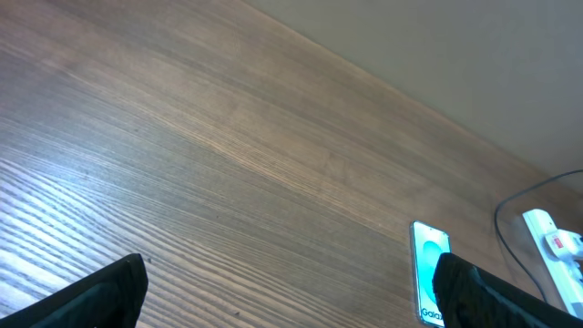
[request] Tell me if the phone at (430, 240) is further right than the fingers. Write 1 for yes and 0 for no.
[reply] 1
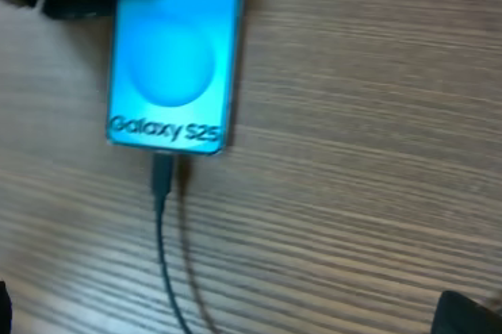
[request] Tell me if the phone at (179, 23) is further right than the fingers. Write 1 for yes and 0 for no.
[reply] 0
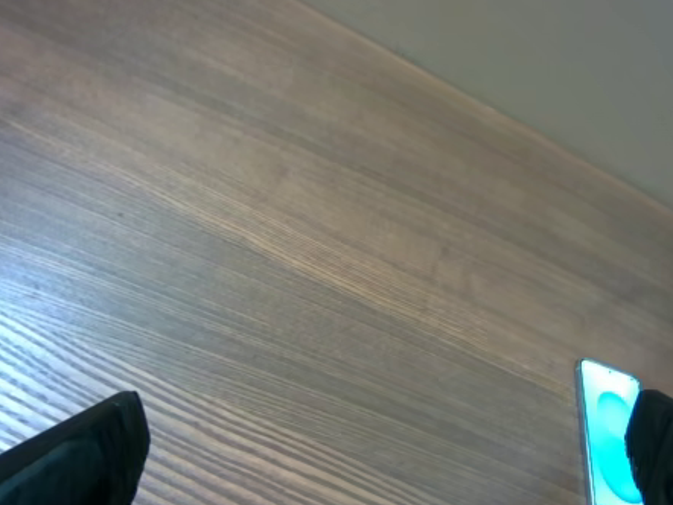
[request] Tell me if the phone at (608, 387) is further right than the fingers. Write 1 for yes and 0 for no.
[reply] 1
